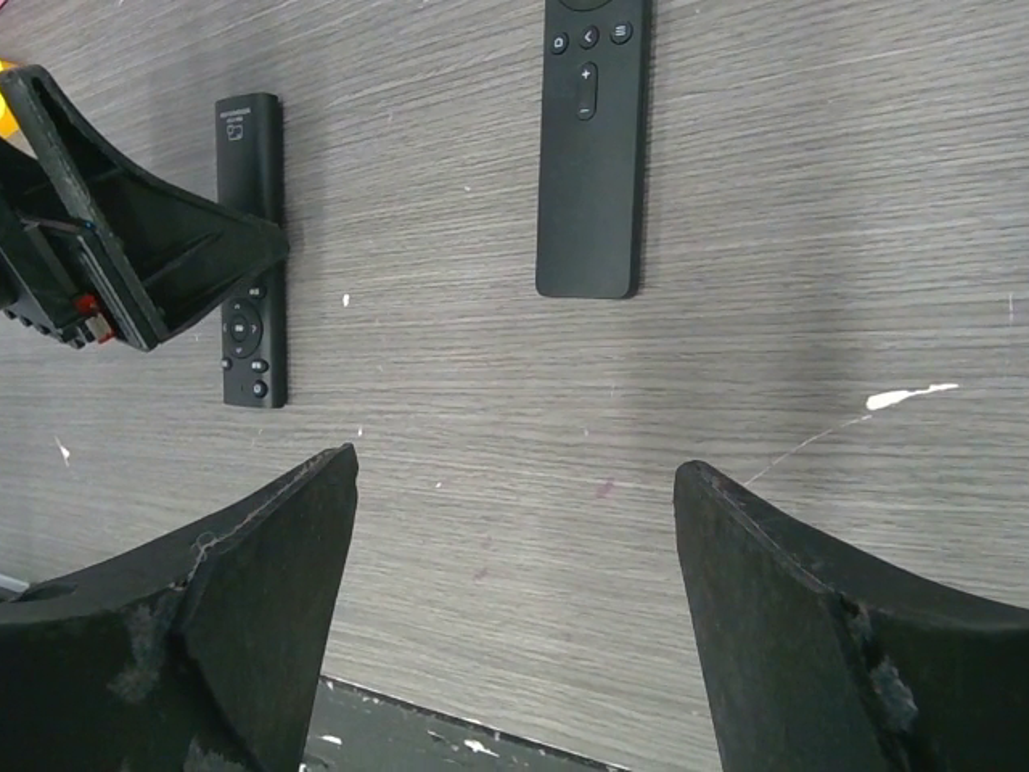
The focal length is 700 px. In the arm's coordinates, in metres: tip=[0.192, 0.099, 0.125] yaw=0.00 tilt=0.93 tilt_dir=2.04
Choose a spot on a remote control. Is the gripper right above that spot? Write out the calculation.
Remote control: at (595, 71)
Spot straight below the gripper: (688, 413)
Error right in the picture ~ -0.030 m
Error up in the picture ~ 0.119 m
Picture right, in the arm's axes = (cos(yaw), sin(yaw)) = (cos(0.00), sin(0.00)) = (1.000, 0.000)
Picture up, in the arm's axes = (-sin(yaw), cos(yaw)) = (0.000, 1.000)
Move = error right * picture right + error up * picture up = -0.030 * (1.000, 0.000) + 0.119 * (0.000, 1.000) = (-0.030, 0.119) m
Target = tip + move = (0.192, 0.099) + (-0.030, 0.119) = (0.162, 0.218) m
Length of the move = sqrt((-0.030)**2 + 0.119**2) = 0.123 m
Lined up (within 0.02 m)? 0.123 >= 0.02, so no
